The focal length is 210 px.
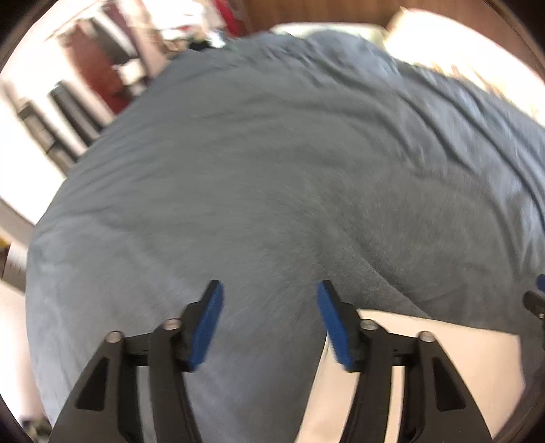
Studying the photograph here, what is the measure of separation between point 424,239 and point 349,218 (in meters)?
0.086

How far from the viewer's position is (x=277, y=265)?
201mm

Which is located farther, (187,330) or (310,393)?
(310,393)

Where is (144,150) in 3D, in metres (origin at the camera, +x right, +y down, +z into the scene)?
(-0.295, -0.192, 0.401)

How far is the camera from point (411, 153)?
0.228m

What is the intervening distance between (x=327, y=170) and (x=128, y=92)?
4.114ft

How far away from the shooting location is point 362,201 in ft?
0.698

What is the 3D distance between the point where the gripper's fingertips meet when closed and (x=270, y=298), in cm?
6.3

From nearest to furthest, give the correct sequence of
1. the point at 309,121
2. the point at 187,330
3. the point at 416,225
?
the point at 187,330 < the point at 416,225 < the point at 309,121

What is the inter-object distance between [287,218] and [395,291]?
13.3 centimetres

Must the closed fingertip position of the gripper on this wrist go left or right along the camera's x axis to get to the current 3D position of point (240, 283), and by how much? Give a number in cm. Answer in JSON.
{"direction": "left", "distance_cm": 3.0}

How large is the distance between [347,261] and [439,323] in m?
0.108

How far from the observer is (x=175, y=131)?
0.396 meters

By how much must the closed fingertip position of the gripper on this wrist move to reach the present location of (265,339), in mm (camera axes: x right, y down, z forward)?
(-5, 61, 40)

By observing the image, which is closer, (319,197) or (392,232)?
(392,232)

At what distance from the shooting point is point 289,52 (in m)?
0.462

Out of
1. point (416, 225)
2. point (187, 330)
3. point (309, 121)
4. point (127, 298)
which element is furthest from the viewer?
point (309, 121)

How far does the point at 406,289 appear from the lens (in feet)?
0.524

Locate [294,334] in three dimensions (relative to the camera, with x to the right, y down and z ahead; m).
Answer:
(0.021, 0.089, 0.167)

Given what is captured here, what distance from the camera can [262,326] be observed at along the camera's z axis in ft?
0.580

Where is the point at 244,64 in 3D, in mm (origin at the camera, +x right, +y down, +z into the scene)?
(-87, -554, 529)

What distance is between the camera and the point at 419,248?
174mm

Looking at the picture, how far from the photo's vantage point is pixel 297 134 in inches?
11.37

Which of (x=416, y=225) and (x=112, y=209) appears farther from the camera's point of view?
(x=112, y=209)

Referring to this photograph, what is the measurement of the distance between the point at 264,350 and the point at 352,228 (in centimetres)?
14.5

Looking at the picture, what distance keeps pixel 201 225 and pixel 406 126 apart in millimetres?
332

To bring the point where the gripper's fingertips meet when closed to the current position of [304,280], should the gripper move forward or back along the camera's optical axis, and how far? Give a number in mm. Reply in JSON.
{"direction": "forward", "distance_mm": 58}
